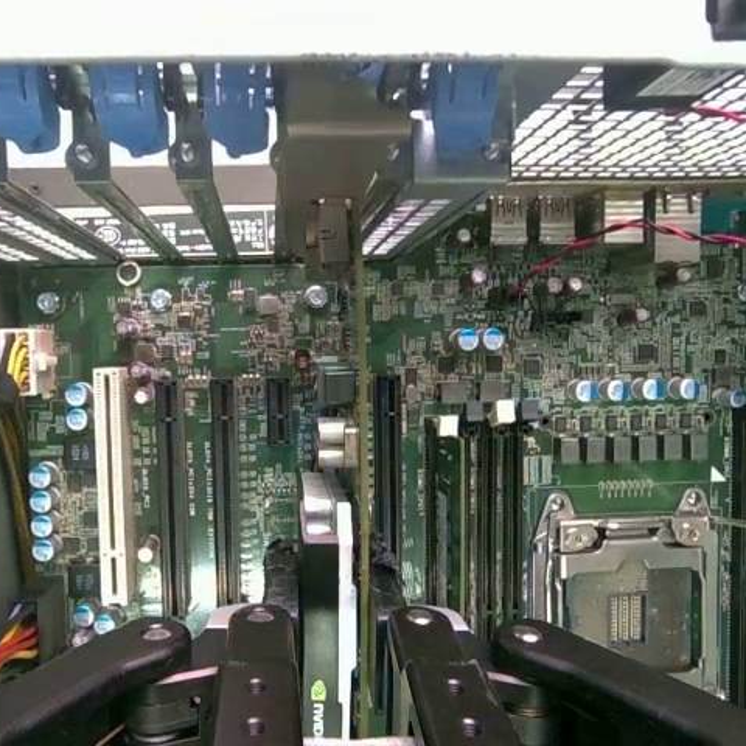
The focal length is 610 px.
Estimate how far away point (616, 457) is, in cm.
23.3
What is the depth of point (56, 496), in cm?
22.8
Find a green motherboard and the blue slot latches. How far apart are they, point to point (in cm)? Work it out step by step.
Green motherboard: pixel (549, 328), depth ≈ 23.6 cm
Blue slot latches: pixel (129, 100), depth ≈ 10.7 cm
Difference across the image ≈ 13.0 cm
Depth difference = 23.6 - 10.7 = 12.9 cm
Straight-line distance = sqrt(difference across the image^2 + depth difference^2) = sqrt(13.0^2 + 12.9^2) = 18.3 cm
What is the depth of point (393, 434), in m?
0.233
